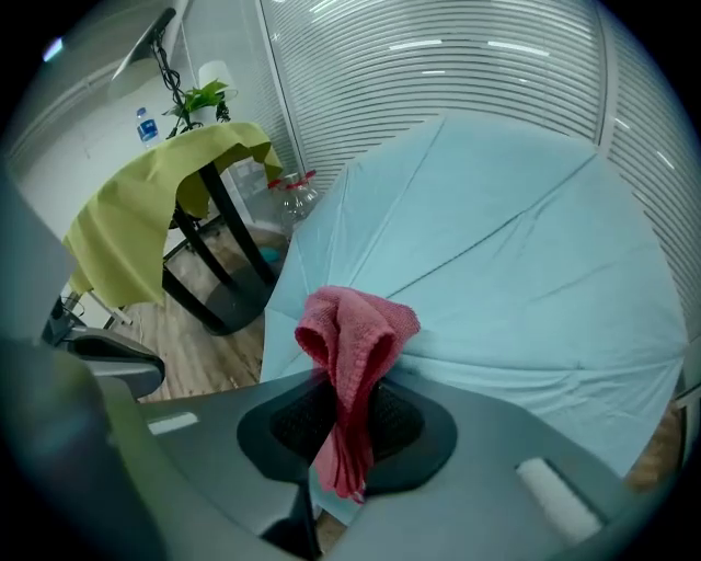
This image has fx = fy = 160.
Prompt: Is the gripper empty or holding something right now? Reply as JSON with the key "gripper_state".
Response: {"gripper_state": "holding something"}

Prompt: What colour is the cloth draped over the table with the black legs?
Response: The cloth over that table is yellow-green.

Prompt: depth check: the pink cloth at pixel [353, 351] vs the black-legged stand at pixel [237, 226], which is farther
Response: It's the black-legged stand.

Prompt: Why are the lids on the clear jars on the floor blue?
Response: They're not blue; they're red.

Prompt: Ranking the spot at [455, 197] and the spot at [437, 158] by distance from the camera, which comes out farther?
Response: It's the spot at [437, 158].

